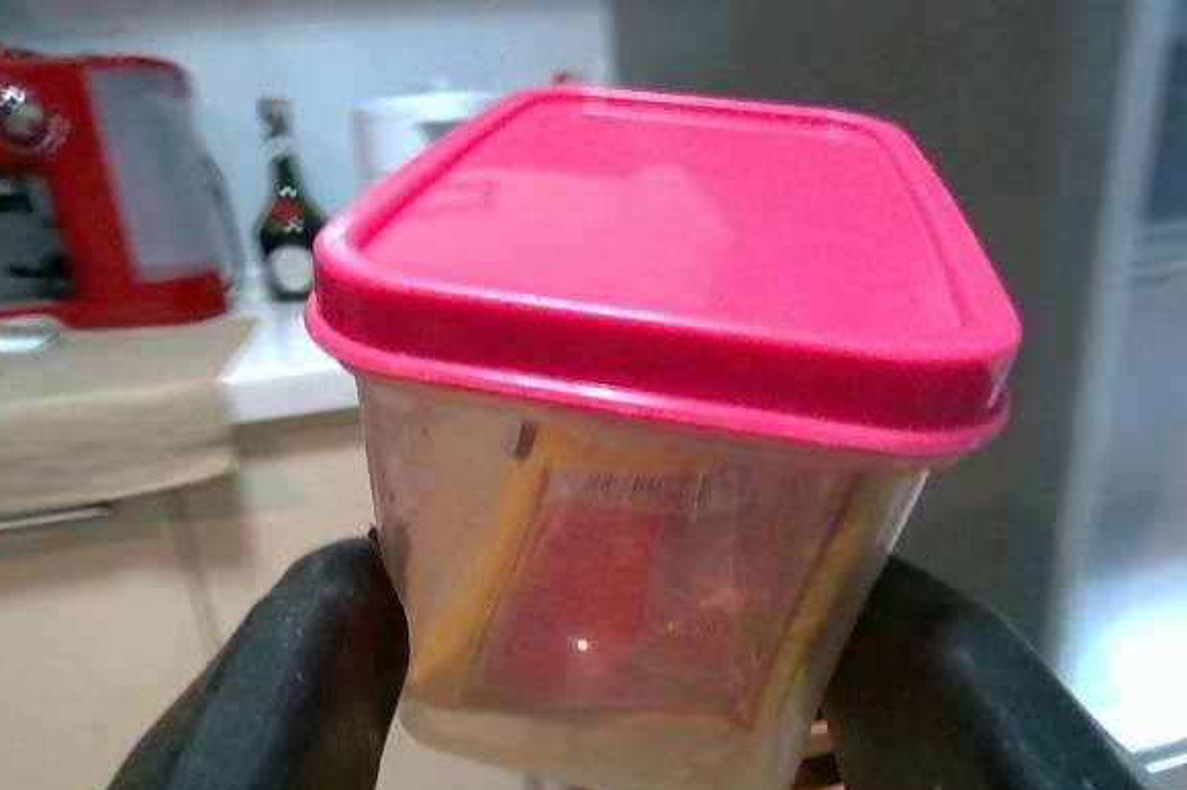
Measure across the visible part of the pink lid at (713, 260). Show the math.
Physical size ~ 6.1 cm
Edge pixels: (351, 209), (1008, 303)
Size in pixels = sqrt((1008 - 351)**2 + (303 - 209)**2) = 664 px
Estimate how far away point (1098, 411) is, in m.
0.28
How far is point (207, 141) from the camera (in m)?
1.03
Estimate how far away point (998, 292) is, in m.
0.07
